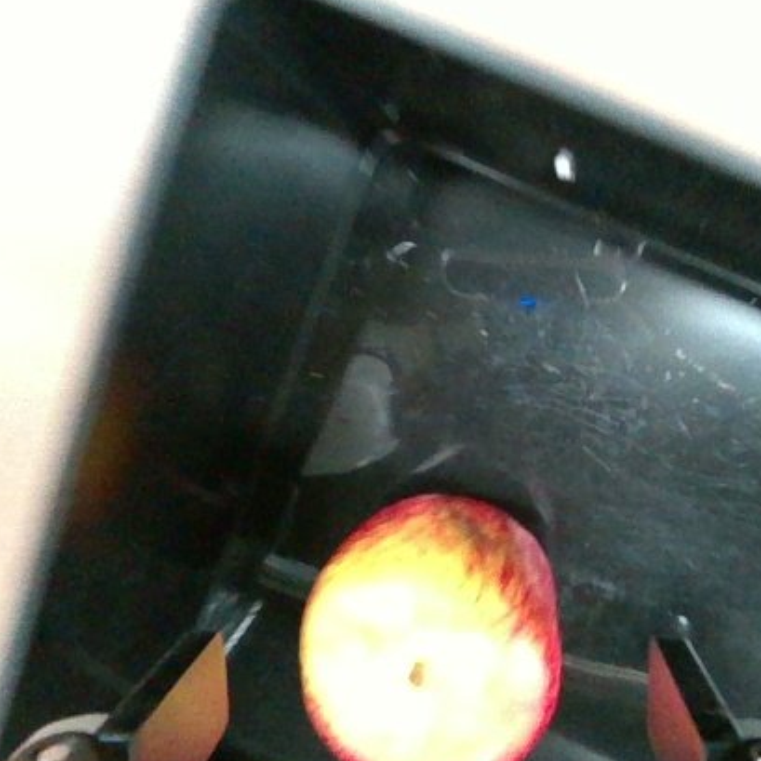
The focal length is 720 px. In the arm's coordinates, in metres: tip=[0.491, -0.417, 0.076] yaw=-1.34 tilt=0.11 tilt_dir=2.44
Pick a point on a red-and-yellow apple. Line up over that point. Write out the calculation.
Red-and-yellow apple: at (432, 648)
Spot straight below the gripper: (442, 654)
Offset right in the picture ≈ -0.003 m
Offset up in the picture ≈ 0.001 m
Picture right, in the arm's axes = (cos(yaw), sin(yaw)) = (cos(-1.34), sin(-1.34)) = (0.229, -0.973)
Picture up, in the arm's axes = (-sin(yaw), cos(yaw)) = (0.973, 0.229)
Move = offset right * picture right + offset up * picture up = -0.003 * (0.229, -0.973) + 0.001 * (0.973, 0.229) = (0.000, 0.003) m
Goal = tip + move = (0.491, -0.417) + (0.000, 0.003) = (0.491, -0.414) m
Distance to move = sqrt(0.000^2 + 0.003^2) = 0.003 m
Lined up already (within 0.02 m)? 0.003 < 0.02, so yes
